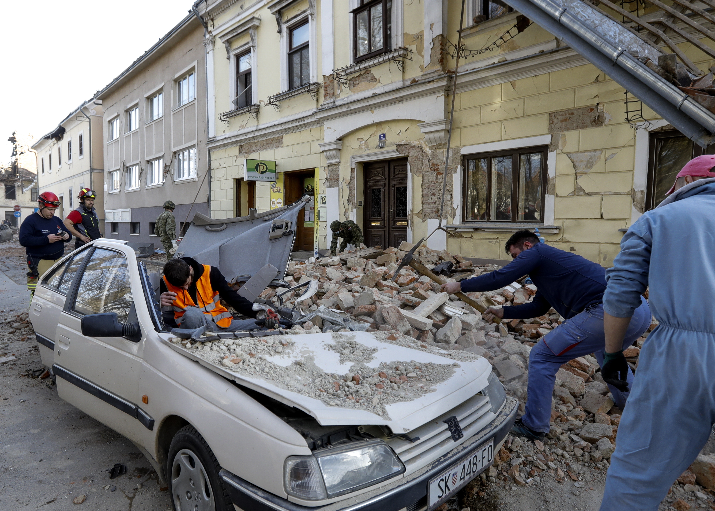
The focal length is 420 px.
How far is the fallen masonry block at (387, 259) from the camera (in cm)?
716.8
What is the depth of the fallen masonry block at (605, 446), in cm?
277.5
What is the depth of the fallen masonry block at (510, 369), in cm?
337.1
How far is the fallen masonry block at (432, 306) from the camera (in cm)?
442.6
